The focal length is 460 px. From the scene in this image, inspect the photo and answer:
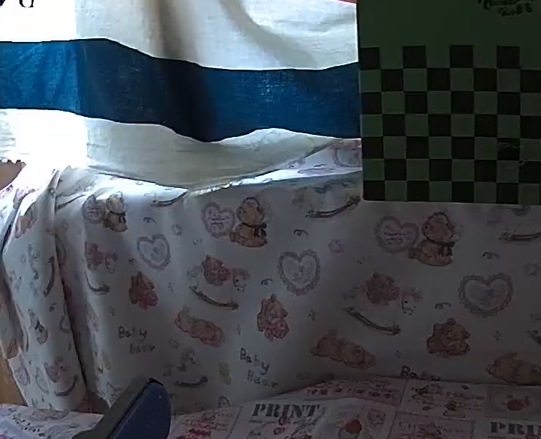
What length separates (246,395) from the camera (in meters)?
0.360

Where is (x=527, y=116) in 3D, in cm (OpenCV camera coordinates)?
(14.0, -6.0, 22.3)

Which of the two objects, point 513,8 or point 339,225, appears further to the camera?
point 339,225

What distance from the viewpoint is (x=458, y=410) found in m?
0.272

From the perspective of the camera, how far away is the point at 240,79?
331 millimetres

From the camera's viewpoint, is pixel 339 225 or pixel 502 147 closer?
pixel 502 147

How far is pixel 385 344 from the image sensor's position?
0.316m

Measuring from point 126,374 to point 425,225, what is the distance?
290mm

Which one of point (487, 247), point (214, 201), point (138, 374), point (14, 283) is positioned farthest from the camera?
point (14, 283)

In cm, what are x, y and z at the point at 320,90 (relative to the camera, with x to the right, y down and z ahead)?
(3.6, -9.9, 34.0)

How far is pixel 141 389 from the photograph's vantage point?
0.324 ft

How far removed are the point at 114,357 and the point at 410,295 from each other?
0.264 metres

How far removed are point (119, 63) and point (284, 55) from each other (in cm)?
13.0

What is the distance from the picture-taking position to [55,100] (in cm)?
38.1

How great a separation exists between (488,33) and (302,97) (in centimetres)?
15.3

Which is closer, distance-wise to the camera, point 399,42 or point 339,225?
point 399,42

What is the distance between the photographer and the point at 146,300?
40.0 centimetres

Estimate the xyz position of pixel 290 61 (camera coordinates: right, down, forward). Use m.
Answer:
(0.012, -0.118, 0.331)

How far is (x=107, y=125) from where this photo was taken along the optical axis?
1.135ft

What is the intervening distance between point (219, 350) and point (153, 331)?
0.070 m

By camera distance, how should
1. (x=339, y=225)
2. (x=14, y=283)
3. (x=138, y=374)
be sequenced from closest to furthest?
(x=339, y=225) → (x=138, y=374) → (x=14, y=283)

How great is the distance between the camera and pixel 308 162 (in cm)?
37.6

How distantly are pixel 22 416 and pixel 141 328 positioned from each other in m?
0.140
